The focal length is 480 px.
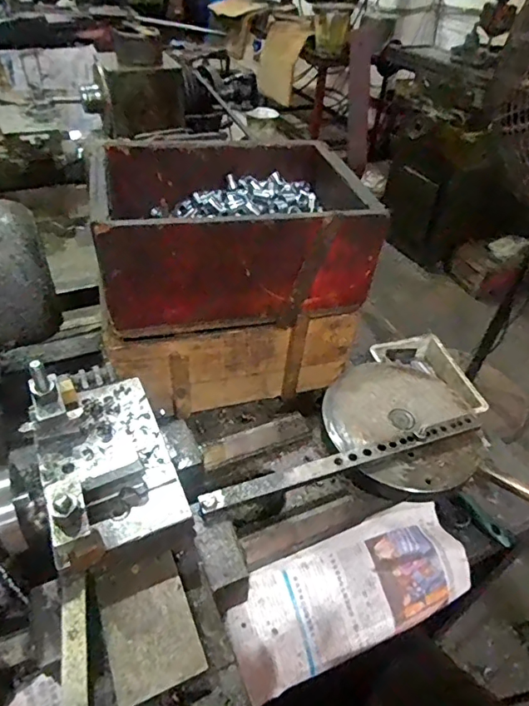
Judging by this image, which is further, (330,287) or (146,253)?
(330,287)

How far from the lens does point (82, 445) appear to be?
460 millimetres

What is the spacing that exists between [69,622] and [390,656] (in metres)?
0.38

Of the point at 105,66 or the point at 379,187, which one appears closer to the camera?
the point at 105,66

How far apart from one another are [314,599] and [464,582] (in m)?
0.20

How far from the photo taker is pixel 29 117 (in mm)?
1076

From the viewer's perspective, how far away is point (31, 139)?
1.02 m

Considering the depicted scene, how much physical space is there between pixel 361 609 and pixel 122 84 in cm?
115.4

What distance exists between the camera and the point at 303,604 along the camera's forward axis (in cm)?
53.5

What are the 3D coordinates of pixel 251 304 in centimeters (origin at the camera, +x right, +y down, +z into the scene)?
(-1.7, -6.3, 62.9)

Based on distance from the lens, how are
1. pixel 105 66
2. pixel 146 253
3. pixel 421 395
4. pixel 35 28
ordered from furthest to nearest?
pixel 35 28 > pixel 105 66 > pixel 421 395 > pixel 146 253

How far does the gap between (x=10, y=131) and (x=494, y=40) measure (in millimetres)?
2022

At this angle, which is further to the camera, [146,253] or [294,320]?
[294,320]

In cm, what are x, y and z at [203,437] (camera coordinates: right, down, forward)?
(-9.1, 12.6, 71.9)

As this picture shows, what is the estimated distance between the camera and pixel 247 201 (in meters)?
0.68

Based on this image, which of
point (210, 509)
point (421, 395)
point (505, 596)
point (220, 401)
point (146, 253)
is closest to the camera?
point (210, 509)

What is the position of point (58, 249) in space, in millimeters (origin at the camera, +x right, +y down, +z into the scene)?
(-468, -235, 1097)

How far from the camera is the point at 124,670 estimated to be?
36.4cm

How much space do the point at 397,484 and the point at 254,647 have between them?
0.23 metres

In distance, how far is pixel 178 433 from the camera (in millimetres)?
546

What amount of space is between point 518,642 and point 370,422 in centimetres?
104.2

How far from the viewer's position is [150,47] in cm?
112.5

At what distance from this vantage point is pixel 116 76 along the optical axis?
1099mm
